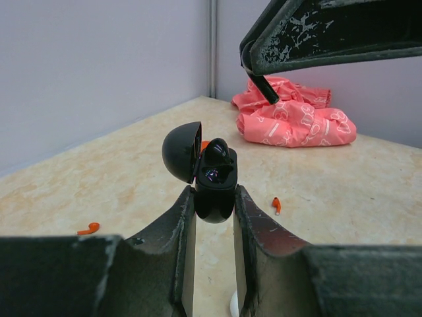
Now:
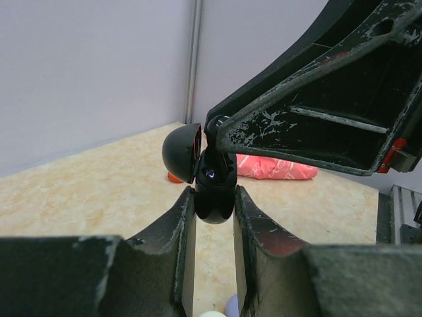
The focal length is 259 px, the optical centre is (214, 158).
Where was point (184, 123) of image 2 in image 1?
[208, 97]
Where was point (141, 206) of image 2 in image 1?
[170, 182]
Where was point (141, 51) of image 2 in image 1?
[157, 23]
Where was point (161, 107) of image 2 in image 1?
[184, 81]
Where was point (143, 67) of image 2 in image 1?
[161, 39]
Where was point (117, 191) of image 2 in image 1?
[145, 168]
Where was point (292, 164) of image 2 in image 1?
[327, 128]
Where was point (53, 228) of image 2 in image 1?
[88, 208]
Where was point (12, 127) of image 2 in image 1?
[40, 113]
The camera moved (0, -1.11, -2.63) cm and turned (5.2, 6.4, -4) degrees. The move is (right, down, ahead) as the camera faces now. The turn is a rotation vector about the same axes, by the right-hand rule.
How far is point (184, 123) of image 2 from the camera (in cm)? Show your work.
Match in image 1: (208, 97)
Lens distortion: small
Corrected for the turn = (208, 97) rotated by (-5.2, -6.4, 4) degrees = (183, 120)
Disparity in y = 120 - 123 = -3 px, too small to triangulate
Estimated depth ≈ 102.3 cm
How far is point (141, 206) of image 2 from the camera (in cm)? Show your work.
Match in image 1: (170, 182)
Lens distortion: small
Corrected for the turn = (170, 182) rotated by (-5.2, -6.4, 4) degrees = (136, 203)
Disparity in x = 136 - 141 = -5 px, too small to triangulate
Estimated depth ≈ 51.0 cm
